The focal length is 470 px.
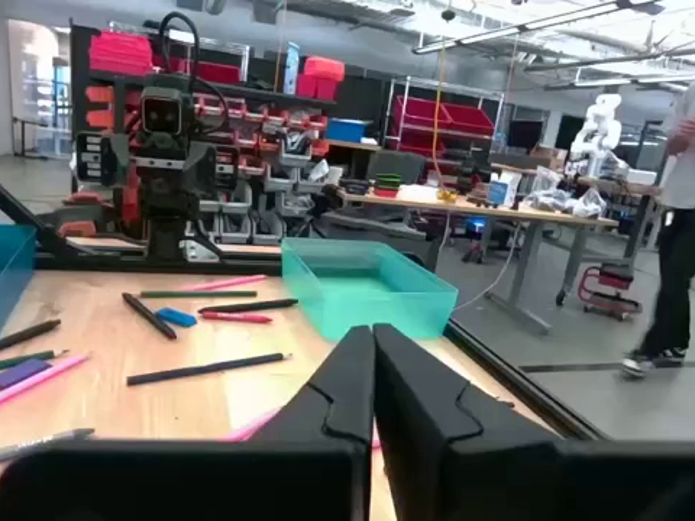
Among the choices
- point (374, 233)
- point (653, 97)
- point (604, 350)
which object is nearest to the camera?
point (374, 233)

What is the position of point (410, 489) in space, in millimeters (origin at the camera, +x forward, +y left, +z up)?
(76, -10, -37)

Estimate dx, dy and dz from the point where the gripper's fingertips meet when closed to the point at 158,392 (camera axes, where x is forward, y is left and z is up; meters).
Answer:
(0.305, 0.176, -0.101)

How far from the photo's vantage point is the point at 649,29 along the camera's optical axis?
480.4 cm

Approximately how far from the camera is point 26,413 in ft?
1.184

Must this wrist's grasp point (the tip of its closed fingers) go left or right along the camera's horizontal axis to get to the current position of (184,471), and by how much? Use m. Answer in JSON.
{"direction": "left", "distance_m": 0.017}

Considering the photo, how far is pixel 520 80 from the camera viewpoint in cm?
527.2

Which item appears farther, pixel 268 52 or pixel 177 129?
pixel 268 52

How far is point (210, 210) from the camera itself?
91.85 inches

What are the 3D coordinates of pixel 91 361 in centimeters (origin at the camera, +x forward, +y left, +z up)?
(44.7, 25.2, -9.9)

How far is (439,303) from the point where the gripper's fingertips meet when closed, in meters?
0.507

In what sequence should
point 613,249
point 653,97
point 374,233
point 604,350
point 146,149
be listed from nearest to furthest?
point 146,149 < point 374,233 < point 604,350 < point 613,249 < point 653,97

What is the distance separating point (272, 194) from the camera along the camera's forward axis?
2562 mm

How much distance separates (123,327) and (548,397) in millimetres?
461

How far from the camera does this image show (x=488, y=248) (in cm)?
461.9

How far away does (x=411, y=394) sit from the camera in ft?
0.239

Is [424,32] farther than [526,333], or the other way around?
[424,32]

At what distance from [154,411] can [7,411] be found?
0.366 feet

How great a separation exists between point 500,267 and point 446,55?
2367mm

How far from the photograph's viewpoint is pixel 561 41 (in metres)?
5.142

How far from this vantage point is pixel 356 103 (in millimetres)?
4658

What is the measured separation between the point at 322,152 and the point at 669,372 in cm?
236.3

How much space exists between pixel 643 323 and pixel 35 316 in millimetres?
4011

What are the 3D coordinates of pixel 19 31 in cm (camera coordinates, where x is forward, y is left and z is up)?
(417.4, 305.0, 213.3)

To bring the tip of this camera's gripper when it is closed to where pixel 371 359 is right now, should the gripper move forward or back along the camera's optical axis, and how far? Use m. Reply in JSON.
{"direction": "back", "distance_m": 0.024}

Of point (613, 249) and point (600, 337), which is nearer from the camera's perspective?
point (600, 337)

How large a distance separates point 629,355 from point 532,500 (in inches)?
133.88
